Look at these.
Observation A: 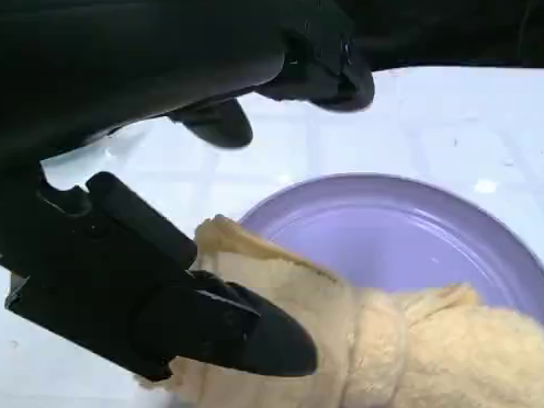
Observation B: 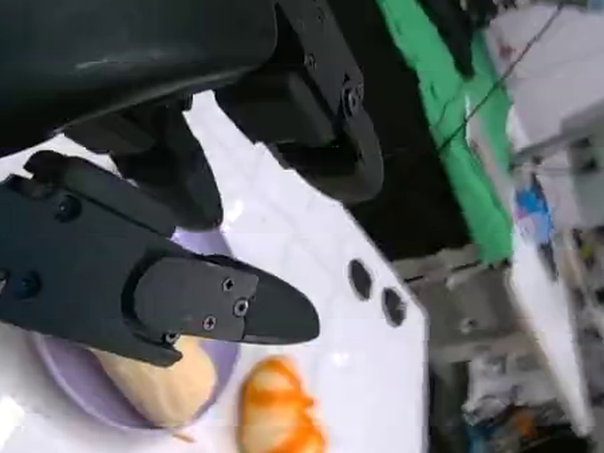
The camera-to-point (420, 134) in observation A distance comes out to 390 mm.
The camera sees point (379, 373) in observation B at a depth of 634 mm.
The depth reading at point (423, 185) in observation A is 311 mm.
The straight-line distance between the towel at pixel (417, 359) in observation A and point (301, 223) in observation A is 149 mm.
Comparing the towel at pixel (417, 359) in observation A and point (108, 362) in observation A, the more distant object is point (108, 362) in observation A.
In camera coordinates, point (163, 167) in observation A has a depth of 373 mm.
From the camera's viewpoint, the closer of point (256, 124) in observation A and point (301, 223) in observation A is point (301, 223) in observation A.
